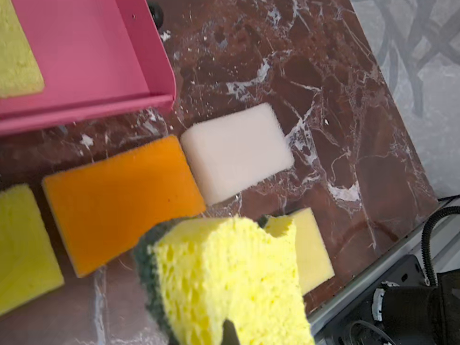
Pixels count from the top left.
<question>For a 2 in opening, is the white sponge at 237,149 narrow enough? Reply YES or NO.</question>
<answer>NO</answer>
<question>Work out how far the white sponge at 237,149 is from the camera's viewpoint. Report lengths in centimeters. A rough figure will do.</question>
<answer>31 cm</answer>
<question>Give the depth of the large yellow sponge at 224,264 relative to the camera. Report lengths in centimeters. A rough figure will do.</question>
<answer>9 cm</answer>
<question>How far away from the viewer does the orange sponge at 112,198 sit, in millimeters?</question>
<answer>242 mm</answer>
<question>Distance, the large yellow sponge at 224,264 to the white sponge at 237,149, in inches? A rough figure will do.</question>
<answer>9 in</answer>
